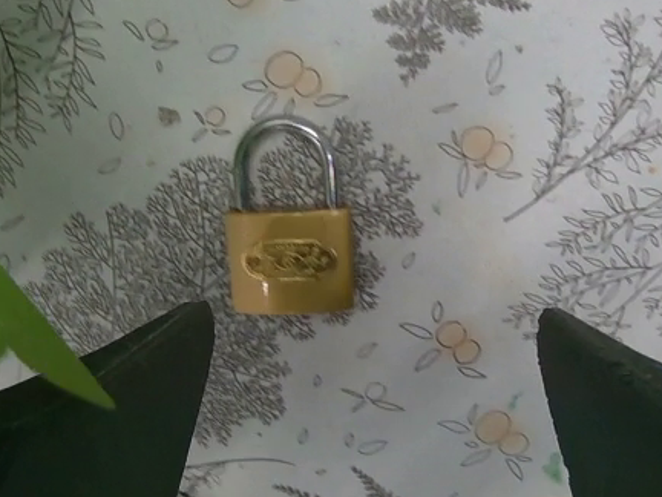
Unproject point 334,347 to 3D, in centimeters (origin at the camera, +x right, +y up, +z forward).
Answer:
(0.2, -3.2, 19.5)

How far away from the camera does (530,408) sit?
0.640 ft

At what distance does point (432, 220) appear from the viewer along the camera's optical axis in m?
0.182

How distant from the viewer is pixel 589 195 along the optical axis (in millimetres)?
176

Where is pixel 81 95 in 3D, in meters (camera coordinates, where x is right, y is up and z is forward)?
(-0.072, 0.045, 0.181)

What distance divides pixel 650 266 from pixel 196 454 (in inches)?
6.36

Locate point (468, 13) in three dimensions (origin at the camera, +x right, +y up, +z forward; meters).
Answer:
(0.039, 0.066, 0.166)

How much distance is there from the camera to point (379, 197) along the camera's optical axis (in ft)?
0.594

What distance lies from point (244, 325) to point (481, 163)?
0.090 metres

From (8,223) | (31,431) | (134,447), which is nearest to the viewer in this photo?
(31,431)

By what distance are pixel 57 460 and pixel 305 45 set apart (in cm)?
12.8

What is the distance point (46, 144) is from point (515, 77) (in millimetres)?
140

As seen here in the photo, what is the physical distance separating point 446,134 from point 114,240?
0.107 meters

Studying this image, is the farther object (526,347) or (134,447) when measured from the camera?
(526,347)

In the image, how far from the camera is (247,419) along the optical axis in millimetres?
204

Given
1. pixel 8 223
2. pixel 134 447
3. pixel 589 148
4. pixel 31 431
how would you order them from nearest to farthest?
1. pixel 31 431
2. pixel 134 447
3. pixel 589 148
4. pixel 8 223

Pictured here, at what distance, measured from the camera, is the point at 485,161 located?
176 mm

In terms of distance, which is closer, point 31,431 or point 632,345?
point 31,431

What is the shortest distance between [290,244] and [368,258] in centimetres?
2.7

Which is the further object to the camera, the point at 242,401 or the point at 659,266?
the point at 242,401

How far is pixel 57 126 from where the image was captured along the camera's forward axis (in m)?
0.183

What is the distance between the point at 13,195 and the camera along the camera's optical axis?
190 millimetres

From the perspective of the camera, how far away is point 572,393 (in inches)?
4.69
